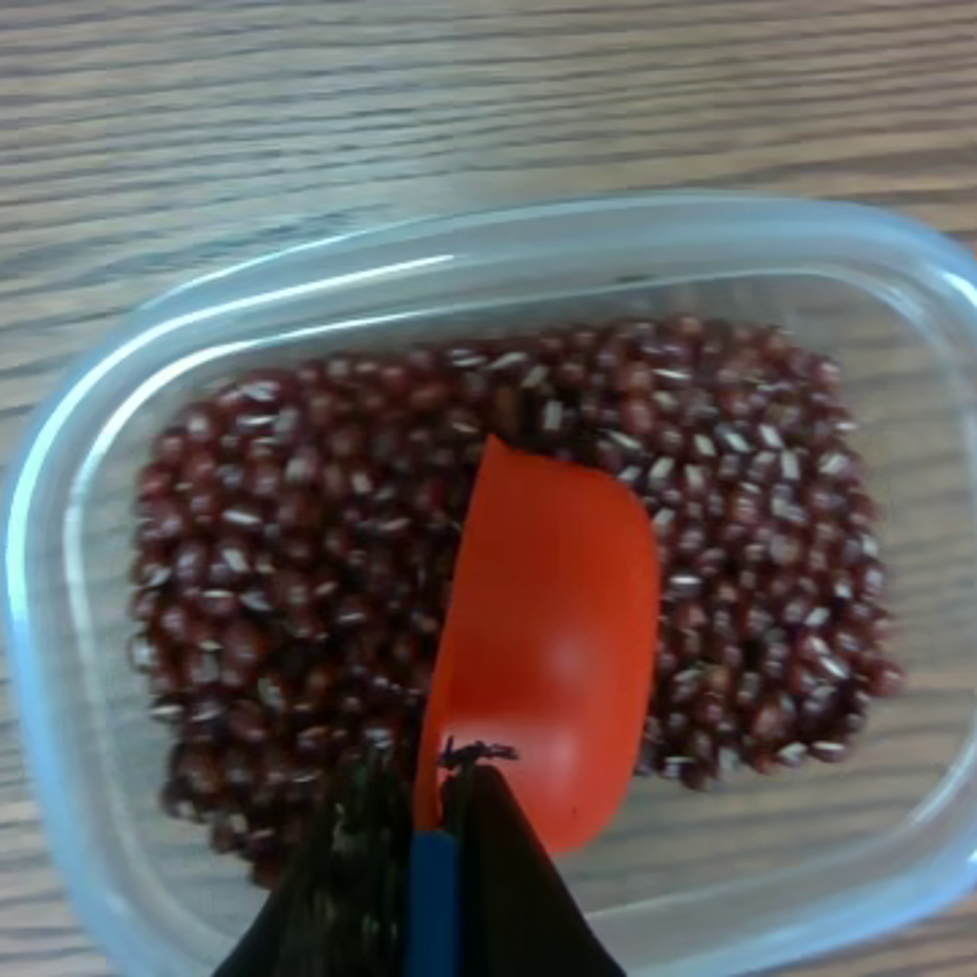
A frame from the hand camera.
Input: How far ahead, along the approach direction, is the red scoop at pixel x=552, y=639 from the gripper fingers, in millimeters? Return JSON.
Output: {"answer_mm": 31}
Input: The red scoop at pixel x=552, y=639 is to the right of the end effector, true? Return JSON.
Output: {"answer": true}
